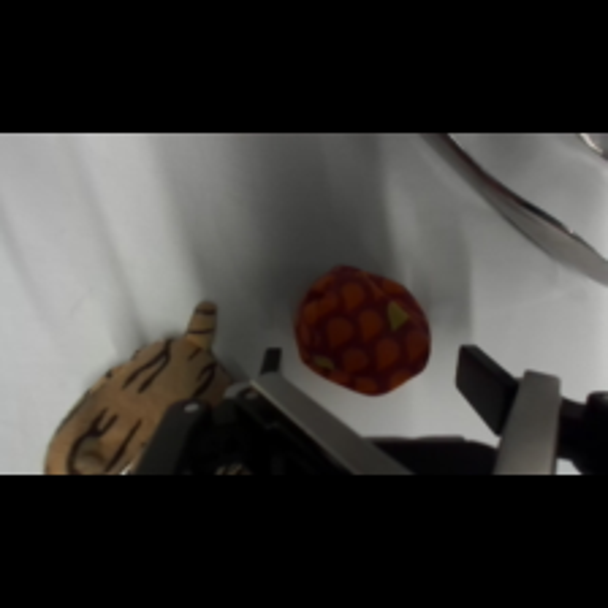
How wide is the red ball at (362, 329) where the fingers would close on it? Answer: I'd put it at 6.5cm.
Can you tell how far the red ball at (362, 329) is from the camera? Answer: About 15.0cm from the camera.
